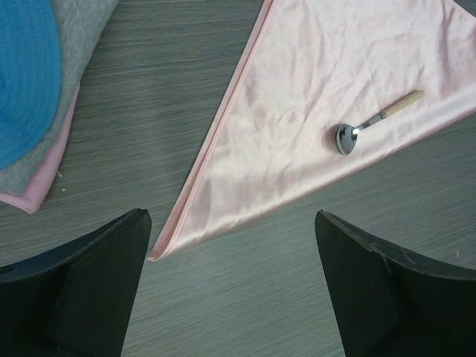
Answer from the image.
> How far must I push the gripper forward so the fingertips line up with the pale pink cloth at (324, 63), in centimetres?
26.1 cm
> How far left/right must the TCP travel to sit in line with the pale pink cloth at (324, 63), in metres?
0.113 m right
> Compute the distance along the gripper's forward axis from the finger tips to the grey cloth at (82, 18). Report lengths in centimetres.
17.7 cm
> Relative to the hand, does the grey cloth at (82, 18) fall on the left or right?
left
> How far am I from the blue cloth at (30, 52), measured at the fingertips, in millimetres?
217 mm
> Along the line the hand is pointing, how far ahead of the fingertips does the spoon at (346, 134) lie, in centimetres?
20.1 cm
